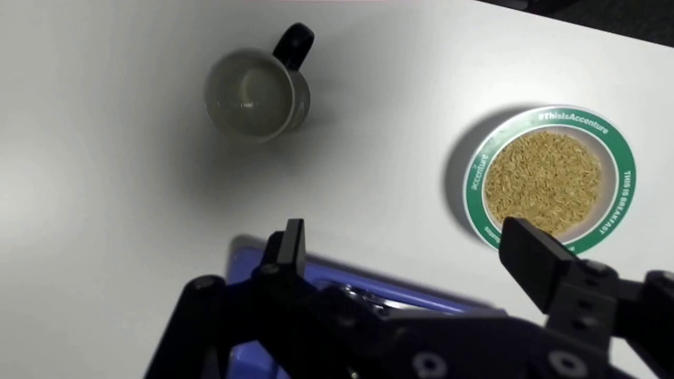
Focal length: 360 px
Can you tell how far the surface at (655,26) is from the camera? Tell me briefly. -> The surface at (655,26) is at a depth of 1.046 metres.
Can you tell how far the surface at (325,44) is from the camera? Tell me briefly. -> The surface at (325,44) is at a depth of 0.407 metres.
Can you tell how far the surface at (483,288) is from the camera? Tell me briefly. -> The surface at (483,288) is at a depth of 0.449 metres.
Can you tell how far the surface at (594,145) is from the camera? Tell me briefly. -> The surface at (594,145) is at a depth of 0.362 metres.
Can you tell how far the surface at (372,209) is from the camera? Tell me briefly. -> The surface at (372,209) is at a depth of 0.445 metres.
Can you tell how far the surface at (562,307) is from the camera? Tell me briefly. -> The surface at (562,307) is at a depth of 0.092 metres.
For this image, determine the depth of the surface at (558,121). Tell me briefly. -> The distance from the camera to the surface at (558,121) is 0.352 metres.
I want to know how far the surface at (562,307) is from the surface at (325,44). Tell me briefly. -> Between the surface at (562,307) and the surface at (325,44), the distance is 0.376 metres.
